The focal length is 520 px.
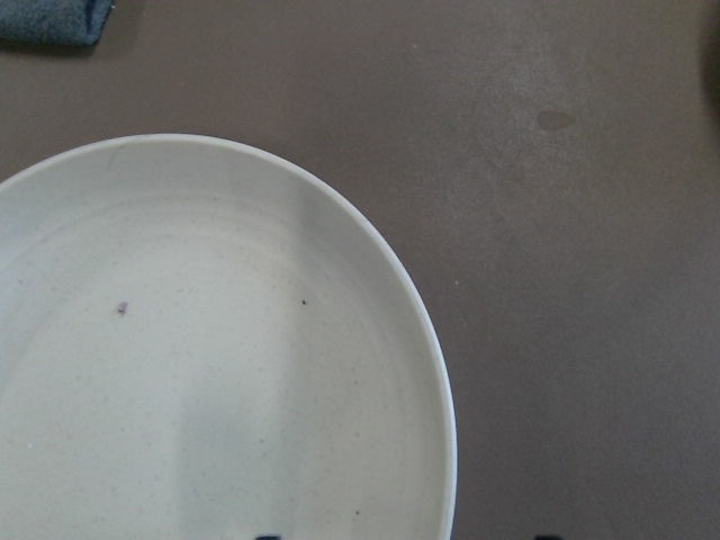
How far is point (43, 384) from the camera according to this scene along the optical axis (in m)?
0.188

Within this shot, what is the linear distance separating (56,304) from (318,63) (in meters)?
0.137

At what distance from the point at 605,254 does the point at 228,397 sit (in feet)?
0.452

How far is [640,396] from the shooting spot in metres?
0.166

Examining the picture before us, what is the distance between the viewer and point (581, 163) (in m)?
0.188

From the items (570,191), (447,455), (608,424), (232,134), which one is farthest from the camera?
(232,134)

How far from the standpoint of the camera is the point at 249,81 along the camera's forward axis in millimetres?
213

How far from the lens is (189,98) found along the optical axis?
0.215 m

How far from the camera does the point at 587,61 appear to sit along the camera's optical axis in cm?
19.8

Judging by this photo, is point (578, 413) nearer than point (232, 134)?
Yes

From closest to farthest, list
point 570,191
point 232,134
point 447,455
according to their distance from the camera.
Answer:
1. point 447,455
2. point 570,191
3. point 232,134

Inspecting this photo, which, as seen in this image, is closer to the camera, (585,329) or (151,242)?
(585,329)

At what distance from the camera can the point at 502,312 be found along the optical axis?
0.177 metres

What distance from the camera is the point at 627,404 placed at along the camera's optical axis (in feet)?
0.543

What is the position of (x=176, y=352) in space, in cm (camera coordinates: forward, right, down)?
(18.3, -6.5, 3.0)

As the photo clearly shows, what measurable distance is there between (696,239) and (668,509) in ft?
0.288

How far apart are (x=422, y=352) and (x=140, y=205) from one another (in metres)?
0.116

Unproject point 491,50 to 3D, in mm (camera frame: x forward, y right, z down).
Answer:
(204, 51, -86)

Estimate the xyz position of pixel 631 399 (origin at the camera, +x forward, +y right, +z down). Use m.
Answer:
(0.166, 0.086, 0.042)

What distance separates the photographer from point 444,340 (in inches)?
6.98

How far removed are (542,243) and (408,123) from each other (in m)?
0.068

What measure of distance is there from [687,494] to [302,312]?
13.3 centimetres

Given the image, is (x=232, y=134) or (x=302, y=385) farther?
(x=232, y=134)
